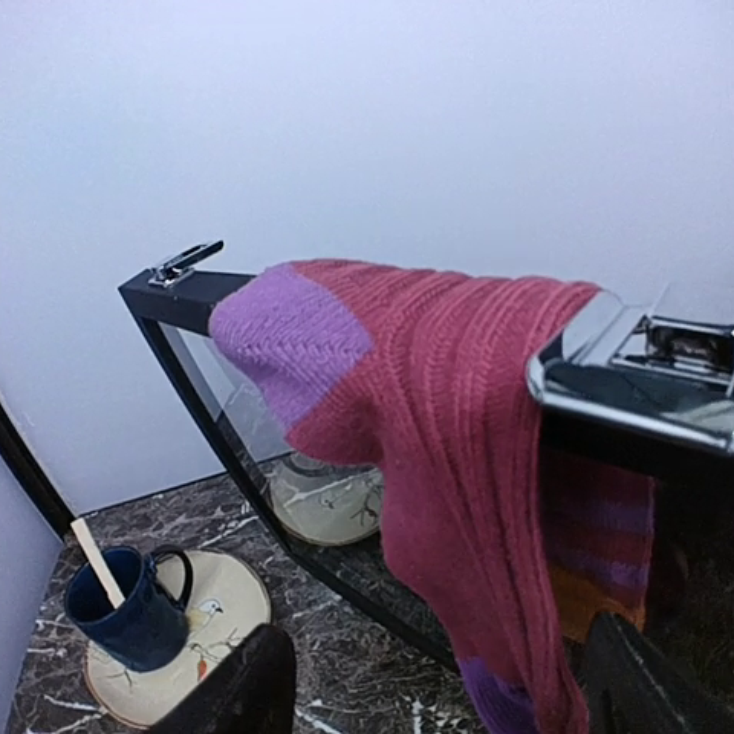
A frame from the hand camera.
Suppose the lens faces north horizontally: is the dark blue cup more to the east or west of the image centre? West
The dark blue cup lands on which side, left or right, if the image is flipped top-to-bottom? Left
